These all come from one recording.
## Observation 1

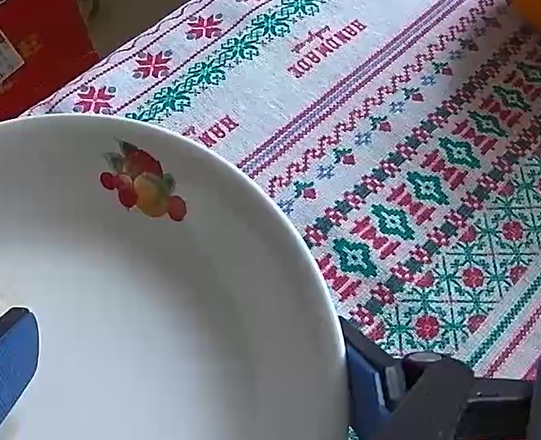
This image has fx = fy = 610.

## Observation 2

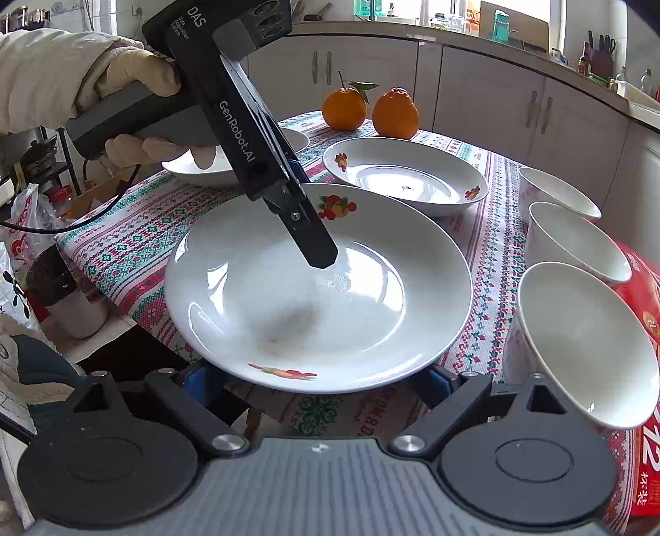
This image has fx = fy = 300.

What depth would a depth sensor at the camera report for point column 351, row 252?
213 millimetres
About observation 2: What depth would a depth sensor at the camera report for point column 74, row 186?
1045 millimetres
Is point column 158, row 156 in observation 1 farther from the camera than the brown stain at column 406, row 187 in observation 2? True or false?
false
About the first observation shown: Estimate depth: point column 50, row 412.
152 millimetres
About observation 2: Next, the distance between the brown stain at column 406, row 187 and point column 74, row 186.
1476 millimetres
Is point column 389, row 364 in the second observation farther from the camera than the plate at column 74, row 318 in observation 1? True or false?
false
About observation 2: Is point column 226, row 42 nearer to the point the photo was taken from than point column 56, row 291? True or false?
true
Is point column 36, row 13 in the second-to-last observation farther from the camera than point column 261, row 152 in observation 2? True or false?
true
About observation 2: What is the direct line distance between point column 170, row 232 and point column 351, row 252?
166 millimetres
